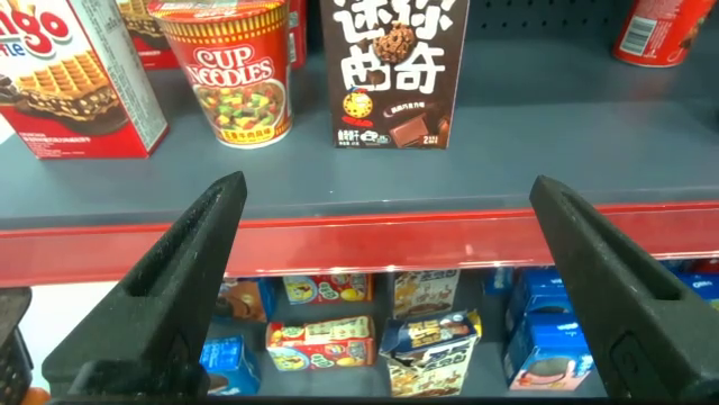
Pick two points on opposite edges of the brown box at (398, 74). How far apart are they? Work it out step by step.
Real span ≈ 8.6 cm
Endpoints: (328, 74), (458, 74)
Apparent span = 458 − 328 = 130 px
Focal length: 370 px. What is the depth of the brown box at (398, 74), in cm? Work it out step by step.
Depth = focal length × real span ÷ apparent span = 370 × 8.6 ÷ 130 = 24.5 cm
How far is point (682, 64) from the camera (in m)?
0.381
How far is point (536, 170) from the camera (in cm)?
26.0
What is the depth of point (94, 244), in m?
0.231
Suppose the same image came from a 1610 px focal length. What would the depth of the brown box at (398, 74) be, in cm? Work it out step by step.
Depth = focal length × real span ÷ apparent span = 1610 × 8.6 ÷ 130 = 106.5 cm
